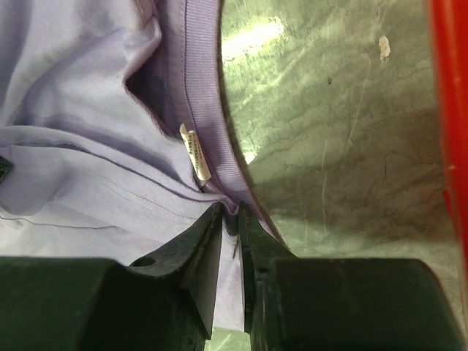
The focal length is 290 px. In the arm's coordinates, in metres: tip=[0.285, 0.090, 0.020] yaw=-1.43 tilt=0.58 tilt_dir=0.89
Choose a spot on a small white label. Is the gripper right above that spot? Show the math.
Small white label: at (194, 152)
Going straight down, the gripper lands at: (232, 205)
Error right in the image: about -0.014 m
Error up in the image: about 0.032 m
Image right, in the arm's axes = (cos(yaw), sin(yaw)) = (cos(-1.43), sin(-1.43)) = (0.140, -0.990)
Image up, in the arm's axes = (-sin(yaw), cos(yaw)) = (0.990, 0.140)
Move = error right * image right + error up * image up = -0.014 * (0.140, -0.990) + 0.032 * (0.990, 0.140) = (0.030, 0.018) m
Goal = tip + move = (0.285, 0.090) + (0.030, 0.018) = (0.315, 0.108) m
Distance to move = sqrt(0.030^2 + 0.018^2) = 0.035 m
Lined up (within 0.02 m)? 0.035 >= 0.02, so no
